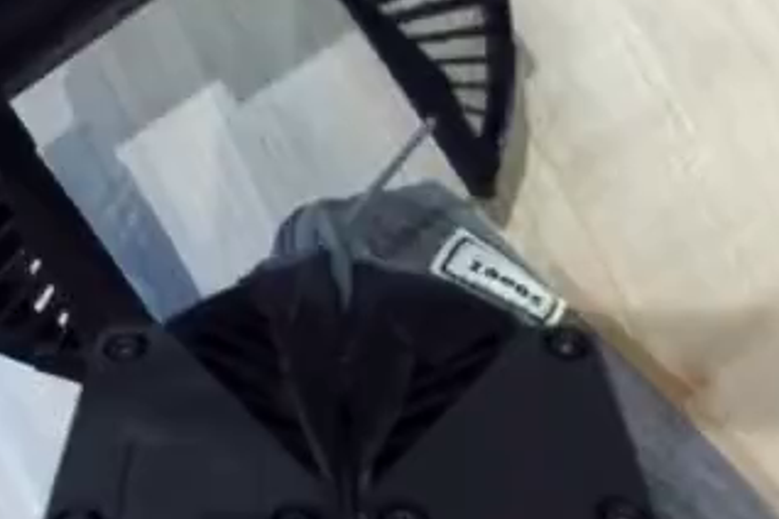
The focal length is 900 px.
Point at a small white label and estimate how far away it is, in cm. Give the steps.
Position in the image: (471, 263)
Opposite edges: (441, 247), (563, 309)
Size in pixels = sqrt((563 - 441)^2 + (309 - 247)^2) = 137 px
Real size ≈ 3.5 cm
Depth = focal length * real size / size in pixels = 900 * 3.5 / 137 = 23.0 cm
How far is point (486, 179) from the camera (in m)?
0.23
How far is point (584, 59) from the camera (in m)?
0.29
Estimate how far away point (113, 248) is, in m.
0.31
